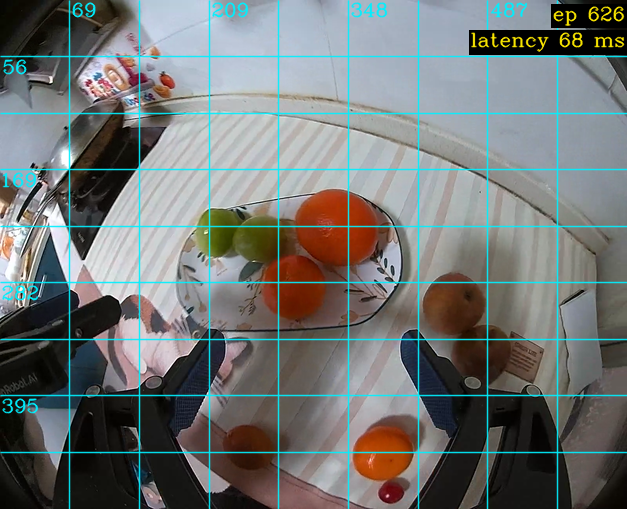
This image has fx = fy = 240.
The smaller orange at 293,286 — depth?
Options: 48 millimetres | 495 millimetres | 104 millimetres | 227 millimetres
227 millimetres
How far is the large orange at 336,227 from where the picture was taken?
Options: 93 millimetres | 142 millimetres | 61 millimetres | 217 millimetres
217 millimetres
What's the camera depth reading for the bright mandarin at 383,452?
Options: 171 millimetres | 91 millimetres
171 millimetres
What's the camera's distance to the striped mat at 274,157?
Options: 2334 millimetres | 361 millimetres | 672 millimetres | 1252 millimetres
361 millimetres
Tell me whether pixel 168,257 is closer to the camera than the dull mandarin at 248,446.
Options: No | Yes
No
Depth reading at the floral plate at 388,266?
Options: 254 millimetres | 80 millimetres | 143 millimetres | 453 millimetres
254 millimetres
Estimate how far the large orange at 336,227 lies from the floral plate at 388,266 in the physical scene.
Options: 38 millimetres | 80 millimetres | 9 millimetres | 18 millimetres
80 millimetres
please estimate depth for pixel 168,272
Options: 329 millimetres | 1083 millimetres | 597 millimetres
329 millimetres
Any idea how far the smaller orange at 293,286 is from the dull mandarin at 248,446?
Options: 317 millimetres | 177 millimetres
177 millimetres
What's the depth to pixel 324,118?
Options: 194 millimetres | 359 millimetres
359 millimetres
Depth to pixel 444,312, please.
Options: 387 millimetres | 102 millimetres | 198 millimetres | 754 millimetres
198 millimetres
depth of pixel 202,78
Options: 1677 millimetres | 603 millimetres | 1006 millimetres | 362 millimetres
362 millimetres
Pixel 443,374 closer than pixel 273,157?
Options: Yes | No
Yes
